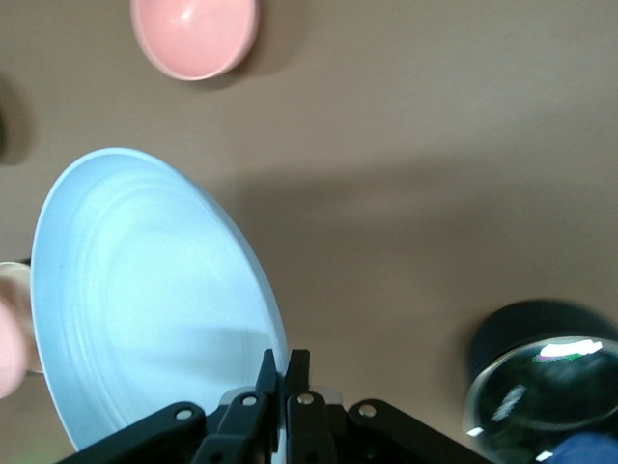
Is pixel (483, 326) nearer the camera than pixel (70, 45) is? Answer yes or no.
yes
Looking at this photo, is pixel (43, 355) farther from the camera than pixel (332, 284)? Answer yes or no.
no
Looking at this photo, what's the depth of pixel (329, 184), in mm? No need to be exact. Tell me briefly.
The camera is 425 mm from pixel (329, 184).
Checking: how far is pixel (597, 170) from my camera right now, in mm? No need to be exact. Tell me briefly.
Around 342 mm.
Estimate the distance between the camera and pixel (47, 88). (in mm) No need to be exact. Tell me briefly.
I'd say 520 mm.
